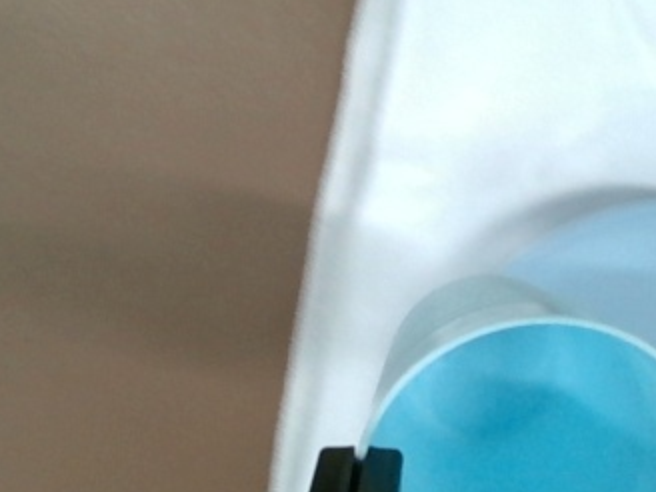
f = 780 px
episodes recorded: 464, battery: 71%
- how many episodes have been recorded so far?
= 464 episodes have been recorded so far.
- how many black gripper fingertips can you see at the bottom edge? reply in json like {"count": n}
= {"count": 2}
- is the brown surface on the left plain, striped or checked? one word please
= plain
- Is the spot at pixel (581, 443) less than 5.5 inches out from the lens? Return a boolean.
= false
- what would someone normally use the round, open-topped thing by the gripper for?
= it looks like a cup, so it's normally used for holding a drink.
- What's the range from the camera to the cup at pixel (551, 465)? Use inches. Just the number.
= 9.3
